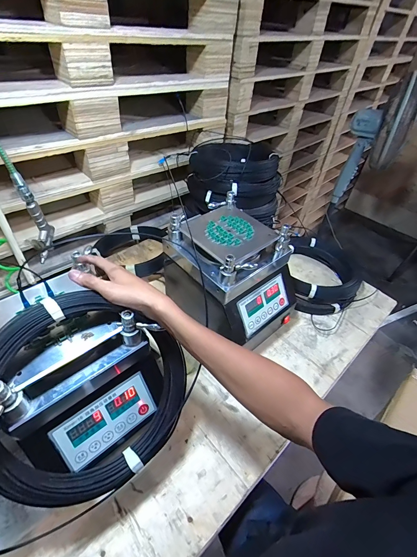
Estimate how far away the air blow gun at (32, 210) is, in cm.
57.9
